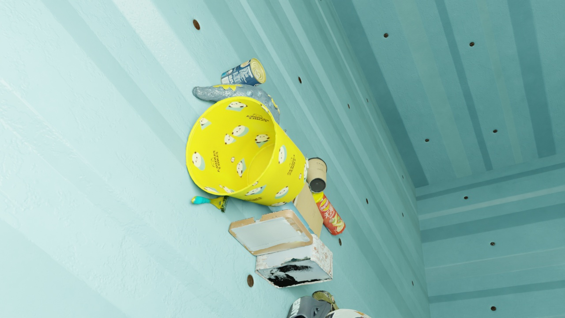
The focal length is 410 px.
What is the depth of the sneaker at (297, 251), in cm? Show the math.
Edges: (285, 251), (312, 241)
Actual span across the line of sight ≈ 8.8 cm
Span in the image = √((312 - 285)² + (251 - 241)²) = 29 px
Distance from the camera = focal length × actual span / span in the image = 410 × 8.8 / 29 = 124.4 cm
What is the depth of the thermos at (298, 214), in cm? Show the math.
Edges: (268, 206), (318, 234)
Actual span across the line of sight ≈ 16.0 cm
Span in the image = √((318 - 268)² + (234 - 206)²) = 57 px
Distance from the camera = focal length × actual span / span in the image = 410 × 16.0 / 57 = 115.1 cm
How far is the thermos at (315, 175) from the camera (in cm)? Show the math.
Edges: (318, 157), (316, 193)
Actual span across the line of sight ≈ 12.8 cm
Span in the image = √((318 - 316)² + (193 - 157)²) = 36 px
Distance from the camera = focal length × actual span / span in the image = 410 × 12.8 / 36 = 145.8 cm
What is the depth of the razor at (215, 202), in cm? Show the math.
Edges: (191, 198), (226, 205)
Actual span across the line of sight ≈ 8.1 cm
Span in the image = √((226 - 191)² + (205 - 198)²) = 36 px
Distance from the camera = focal length × actual span / span in the image = 410 × 8.1 / 36 = 92.2 cm
